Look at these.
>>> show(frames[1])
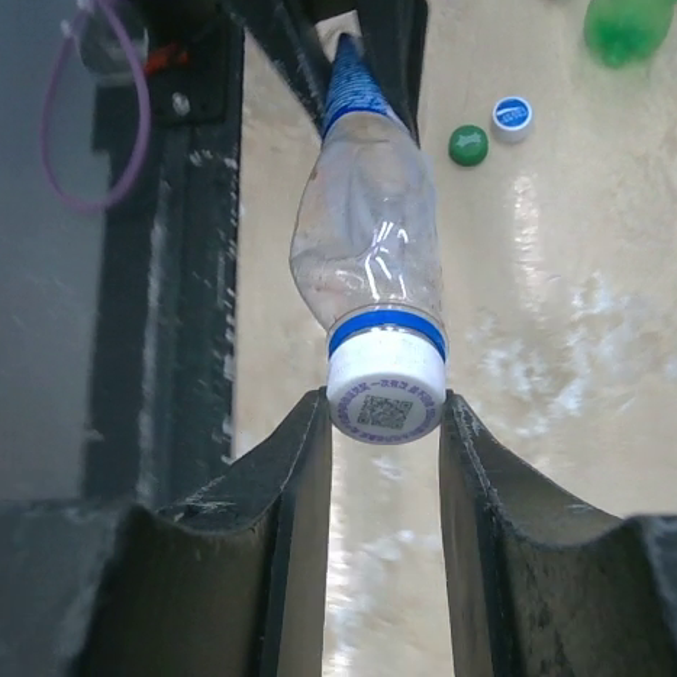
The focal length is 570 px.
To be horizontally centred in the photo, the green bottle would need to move left.
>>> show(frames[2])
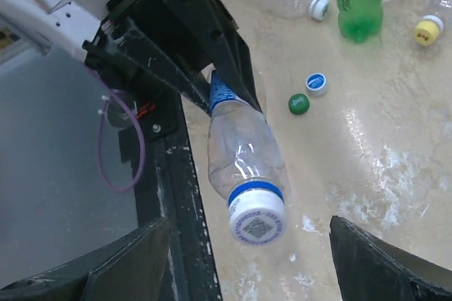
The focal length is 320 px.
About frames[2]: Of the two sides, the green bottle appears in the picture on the right.
